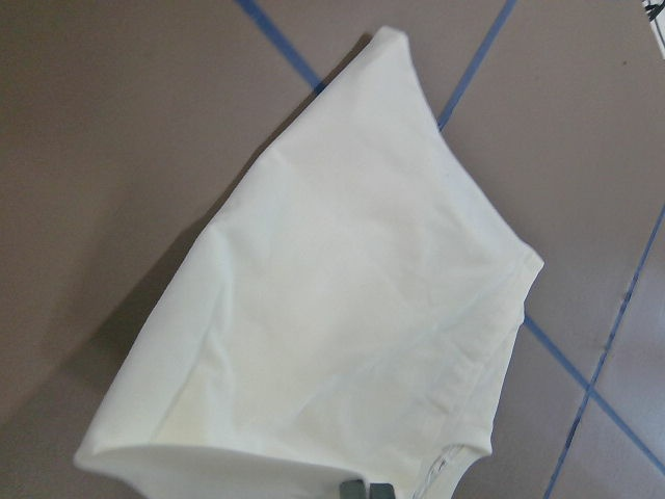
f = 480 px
Of the point at (323, 300) and the point at (162, 90), the shallower in depth is the point at (162, 90).
The point at (301, 266) is farther from the camera than the point at (32, 235) by 0.08 metres.
From the lens, the point at (74, 248) is about 0.26 metres away.
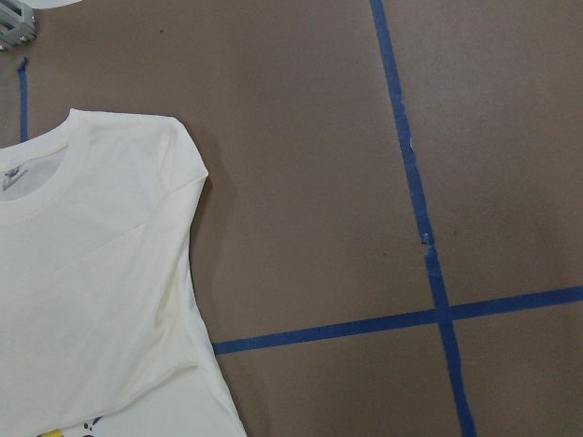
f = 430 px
The point at (72, 7) is farther from the camera than the point at (341, 200) by 0.14 metres.
From the lens, the point at (456, 269) is about 0.32 metres away.
